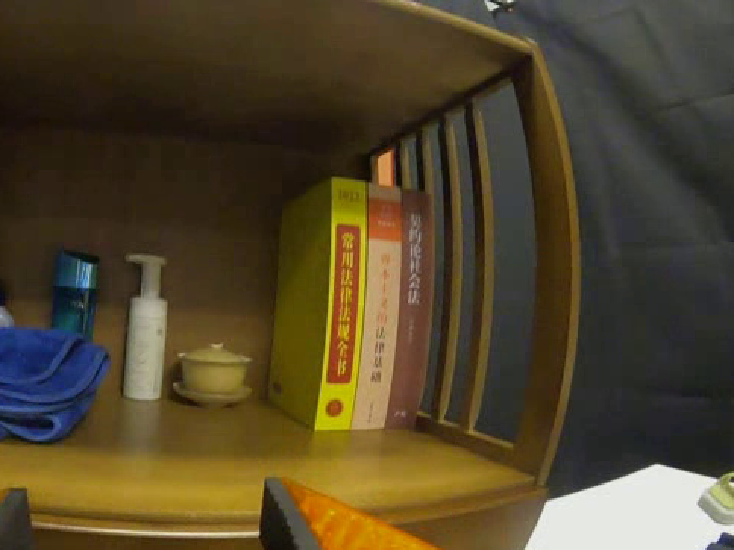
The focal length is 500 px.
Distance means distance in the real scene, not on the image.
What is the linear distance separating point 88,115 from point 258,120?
213 mm

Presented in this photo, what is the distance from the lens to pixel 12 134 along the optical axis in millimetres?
504

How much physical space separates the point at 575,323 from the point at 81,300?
52.0 cm

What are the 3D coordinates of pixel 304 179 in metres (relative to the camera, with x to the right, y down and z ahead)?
(-0.084, -0.155, 0.696)

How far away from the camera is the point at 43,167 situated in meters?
0.525

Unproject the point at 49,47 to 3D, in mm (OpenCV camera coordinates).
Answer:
(-263, -253, 344)

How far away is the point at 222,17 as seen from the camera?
1.142ft

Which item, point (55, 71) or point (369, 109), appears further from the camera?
point (369, 109)

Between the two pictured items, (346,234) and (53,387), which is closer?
(53,387)

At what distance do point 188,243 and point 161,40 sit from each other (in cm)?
32.1

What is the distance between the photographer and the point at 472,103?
0.520m

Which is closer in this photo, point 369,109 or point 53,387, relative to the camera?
point 53,387

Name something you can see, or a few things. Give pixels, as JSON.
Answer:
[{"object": "countertop", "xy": [167, 468]}]

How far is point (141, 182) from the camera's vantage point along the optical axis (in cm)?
58.9

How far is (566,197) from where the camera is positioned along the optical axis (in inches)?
15.02

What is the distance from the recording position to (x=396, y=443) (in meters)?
0.456

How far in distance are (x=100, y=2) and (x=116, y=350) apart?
47.1 cm

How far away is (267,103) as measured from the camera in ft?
1.755
